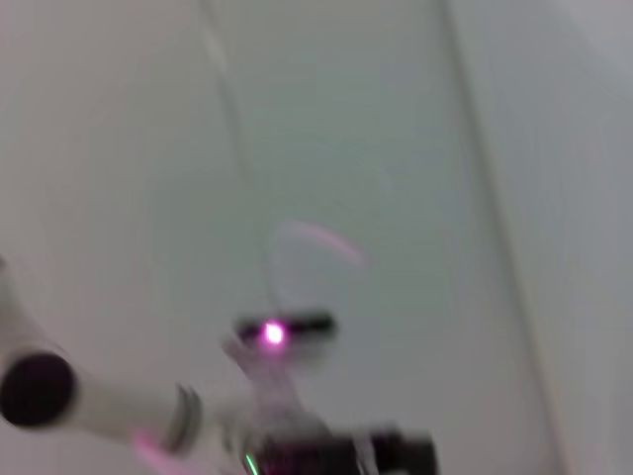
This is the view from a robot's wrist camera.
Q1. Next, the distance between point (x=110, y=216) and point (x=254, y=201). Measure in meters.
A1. 0.158 m.

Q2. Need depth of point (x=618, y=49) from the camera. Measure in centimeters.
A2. 58.3 cm.

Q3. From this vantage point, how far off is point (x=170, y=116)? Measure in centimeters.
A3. 68.3 cm.

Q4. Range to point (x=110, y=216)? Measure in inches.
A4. 25.8 in.

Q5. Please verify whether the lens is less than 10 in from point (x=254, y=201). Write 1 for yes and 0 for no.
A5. 0

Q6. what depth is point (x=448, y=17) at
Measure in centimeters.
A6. 78.0 cm.

